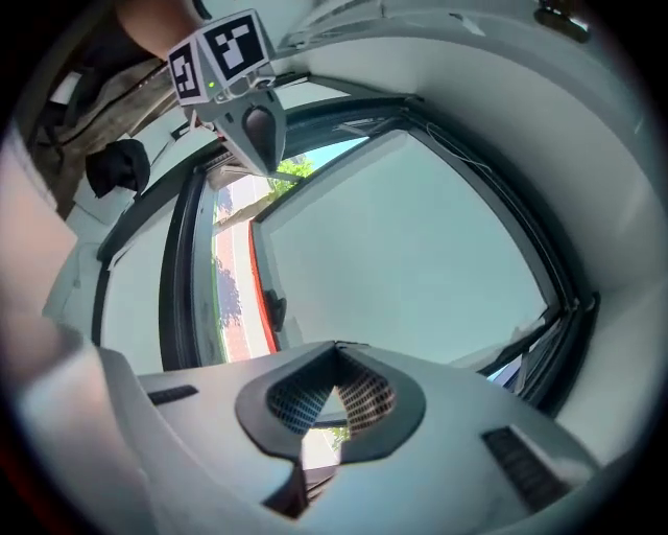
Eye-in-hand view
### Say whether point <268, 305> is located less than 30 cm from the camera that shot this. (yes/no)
no

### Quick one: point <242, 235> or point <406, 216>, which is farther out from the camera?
point <242, 235>

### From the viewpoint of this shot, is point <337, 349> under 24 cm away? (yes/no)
yes

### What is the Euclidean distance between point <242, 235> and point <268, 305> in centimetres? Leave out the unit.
35.0

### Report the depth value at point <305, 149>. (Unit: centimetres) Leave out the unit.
49.5

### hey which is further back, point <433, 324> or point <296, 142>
point <296, 142>

